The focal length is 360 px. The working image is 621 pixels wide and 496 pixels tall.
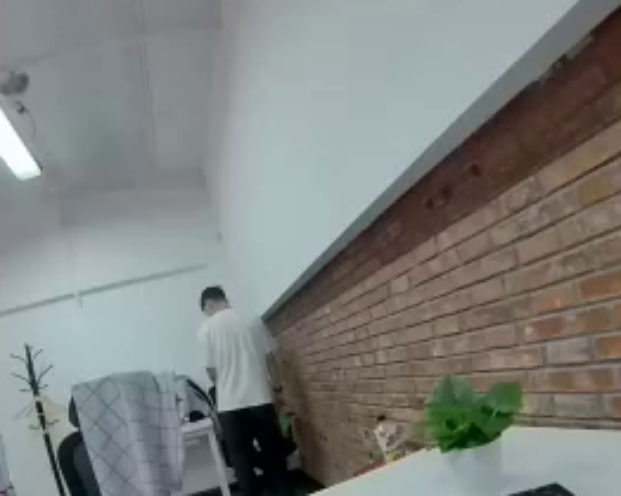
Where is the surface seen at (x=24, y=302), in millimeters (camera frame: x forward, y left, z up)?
(2604, 2570, -352)

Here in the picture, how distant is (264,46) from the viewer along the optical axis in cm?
162.8

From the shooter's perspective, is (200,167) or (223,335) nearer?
(223,335)

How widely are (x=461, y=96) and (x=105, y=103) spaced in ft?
8.552

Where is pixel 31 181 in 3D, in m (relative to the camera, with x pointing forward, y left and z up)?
(2.788, 2.500, 0.771)

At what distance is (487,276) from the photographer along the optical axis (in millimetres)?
897

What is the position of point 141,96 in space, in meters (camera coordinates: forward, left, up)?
(2.540, 1.213, 1.206)

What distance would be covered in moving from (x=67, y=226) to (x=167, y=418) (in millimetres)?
2752

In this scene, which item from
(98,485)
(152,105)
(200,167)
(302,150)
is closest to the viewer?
(98,485)

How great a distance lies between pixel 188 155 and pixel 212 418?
2501 millimetres

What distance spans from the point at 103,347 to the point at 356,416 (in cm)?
234.2

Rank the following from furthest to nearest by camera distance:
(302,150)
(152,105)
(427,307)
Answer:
(152,105)
(302,150)
(427,307)

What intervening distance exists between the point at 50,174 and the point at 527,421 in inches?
147.31

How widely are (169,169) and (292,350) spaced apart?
229.0cm

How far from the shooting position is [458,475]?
469 mm

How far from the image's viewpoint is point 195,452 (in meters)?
2.671

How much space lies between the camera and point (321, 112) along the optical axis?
1.284m

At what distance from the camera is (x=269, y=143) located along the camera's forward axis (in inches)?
70.99

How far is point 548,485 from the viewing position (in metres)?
0.414

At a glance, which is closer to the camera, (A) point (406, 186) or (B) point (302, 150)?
(A) point (406, 186)

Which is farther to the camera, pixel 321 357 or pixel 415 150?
pixel 321 357

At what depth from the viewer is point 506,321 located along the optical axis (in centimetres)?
84.6

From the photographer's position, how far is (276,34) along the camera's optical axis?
58.73 inches
